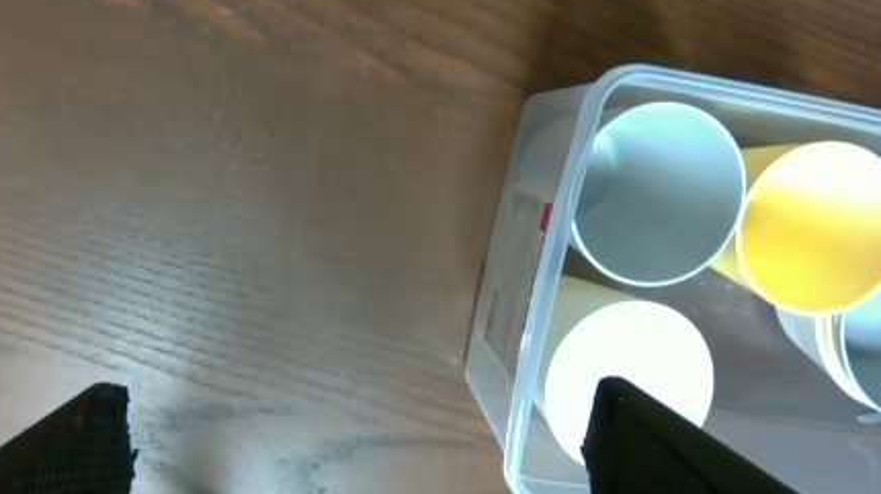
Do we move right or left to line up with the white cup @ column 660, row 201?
right

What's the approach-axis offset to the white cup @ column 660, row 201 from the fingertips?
207 mm

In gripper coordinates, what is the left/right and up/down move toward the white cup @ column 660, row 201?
right 149 mm and down 76 mm

